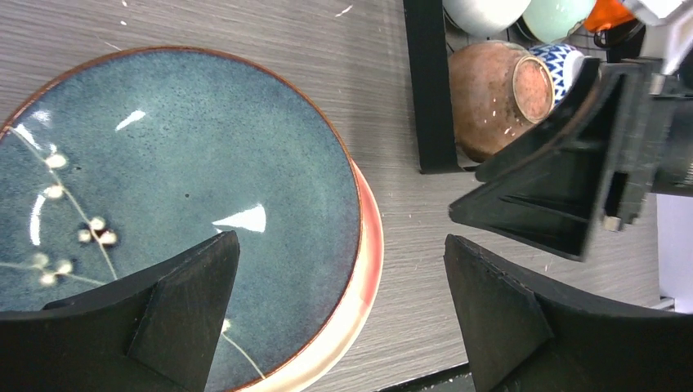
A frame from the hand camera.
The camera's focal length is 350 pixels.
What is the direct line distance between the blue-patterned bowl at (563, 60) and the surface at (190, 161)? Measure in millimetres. A straight line from the blue-patterned bowl at (563, 60) to the surface at (190, 161) would be 411mm long.
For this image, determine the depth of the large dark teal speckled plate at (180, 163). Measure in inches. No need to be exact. The camera is separated from the large dark teal speckled plate at (180, 163) by 9in.
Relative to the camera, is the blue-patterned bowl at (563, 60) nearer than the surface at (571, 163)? No.
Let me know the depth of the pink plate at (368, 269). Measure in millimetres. The pink plate at (368, 269) sits 280mm from the camera.
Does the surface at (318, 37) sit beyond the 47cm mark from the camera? No.
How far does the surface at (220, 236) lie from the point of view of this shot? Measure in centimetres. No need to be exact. Looking through the camera, the surface at (220, 236) is about 13cm away.
